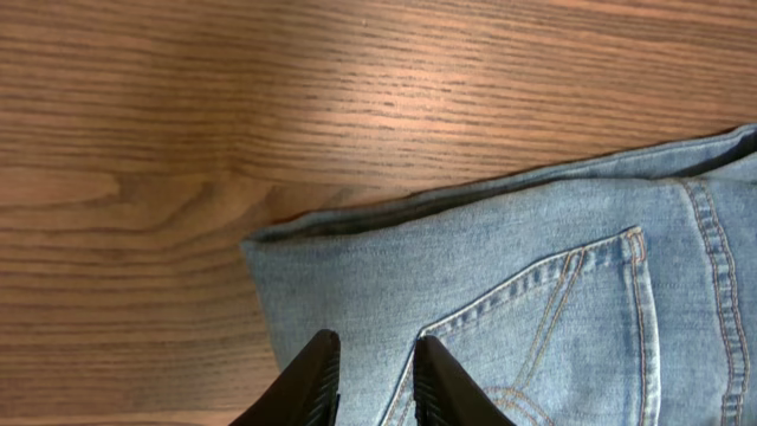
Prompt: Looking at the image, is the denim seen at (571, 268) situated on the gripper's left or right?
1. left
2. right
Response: 2

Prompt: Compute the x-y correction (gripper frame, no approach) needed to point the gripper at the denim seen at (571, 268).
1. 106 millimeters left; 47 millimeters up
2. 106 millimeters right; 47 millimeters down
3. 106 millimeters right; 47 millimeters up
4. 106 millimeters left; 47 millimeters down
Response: 2

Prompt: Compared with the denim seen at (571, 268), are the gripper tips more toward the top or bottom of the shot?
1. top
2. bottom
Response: 2

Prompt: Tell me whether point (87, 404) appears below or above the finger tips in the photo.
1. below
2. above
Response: 1

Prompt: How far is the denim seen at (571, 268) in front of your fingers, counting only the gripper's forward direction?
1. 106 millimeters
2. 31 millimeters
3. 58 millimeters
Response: 1

